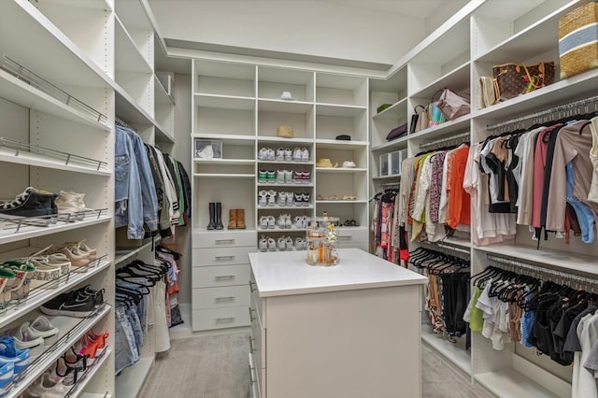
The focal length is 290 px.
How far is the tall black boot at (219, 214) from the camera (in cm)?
315.2
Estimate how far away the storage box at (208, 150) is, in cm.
302.0
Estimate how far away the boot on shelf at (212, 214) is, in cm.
315.0
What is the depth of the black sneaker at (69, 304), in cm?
142.4
